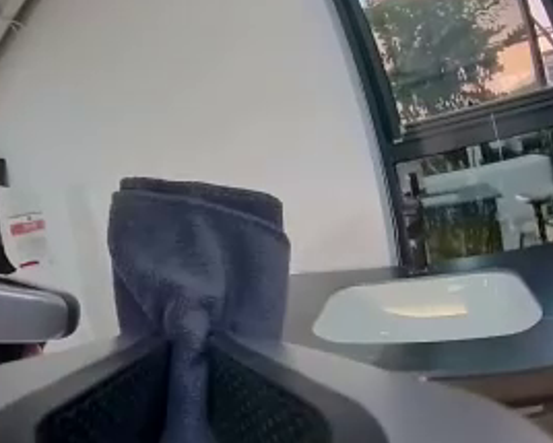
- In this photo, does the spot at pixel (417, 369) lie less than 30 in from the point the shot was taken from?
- yes
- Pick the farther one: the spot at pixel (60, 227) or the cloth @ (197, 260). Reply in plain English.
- Given the spot at pixel (60, 227) and the cloth @ (197, 260), the farther one from the lens is the spot at pixel (60, 227).
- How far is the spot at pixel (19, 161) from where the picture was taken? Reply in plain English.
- Measured from the camera, the spot at pixel (19, 161) is 1869 mm away.
